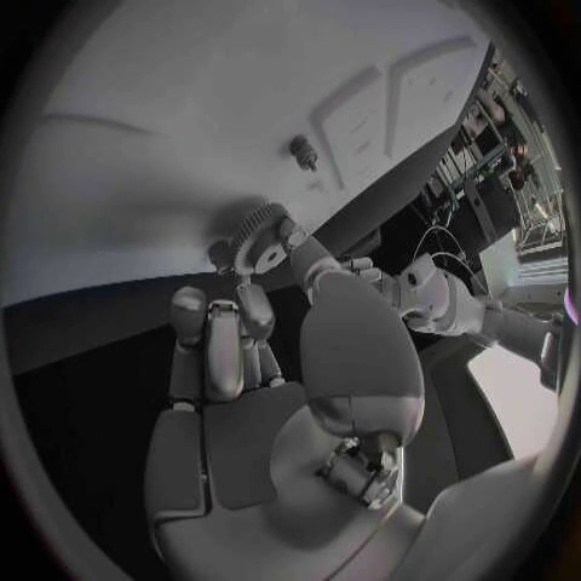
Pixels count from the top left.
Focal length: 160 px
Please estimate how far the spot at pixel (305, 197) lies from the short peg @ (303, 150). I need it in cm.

roughly 7.0 cm

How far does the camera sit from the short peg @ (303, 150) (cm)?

9.0 cm, roughly.

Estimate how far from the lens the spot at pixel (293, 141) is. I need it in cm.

Close to 9.0 cm.

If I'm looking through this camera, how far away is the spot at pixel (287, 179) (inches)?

Estimated at 4.8 in.

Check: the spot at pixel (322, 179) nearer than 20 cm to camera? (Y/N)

Y.

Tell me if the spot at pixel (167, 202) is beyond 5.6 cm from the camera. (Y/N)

Y.

